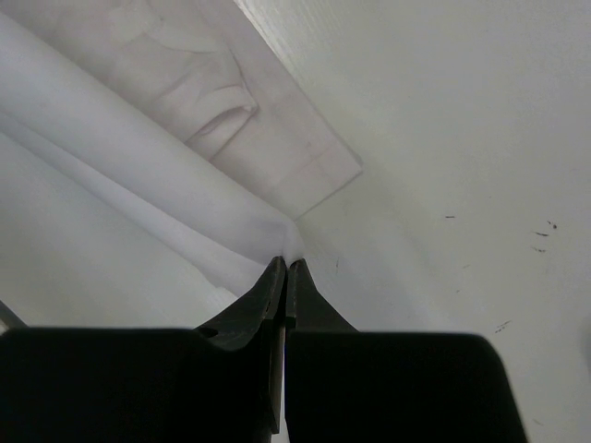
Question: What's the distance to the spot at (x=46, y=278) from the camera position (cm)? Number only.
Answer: 29

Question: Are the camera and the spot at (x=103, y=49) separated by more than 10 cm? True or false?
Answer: True

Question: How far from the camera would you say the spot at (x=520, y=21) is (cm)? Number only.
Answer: 25

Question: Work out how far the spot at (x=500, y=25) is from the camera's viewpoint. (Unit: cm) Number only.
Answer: 25

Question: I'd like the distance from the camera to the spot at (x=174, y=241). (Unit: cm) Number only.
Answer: 25

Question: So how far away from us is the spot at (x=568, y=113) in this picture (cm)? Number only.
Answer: 27

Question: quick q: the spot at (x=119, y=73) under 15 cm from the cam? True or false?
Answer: False

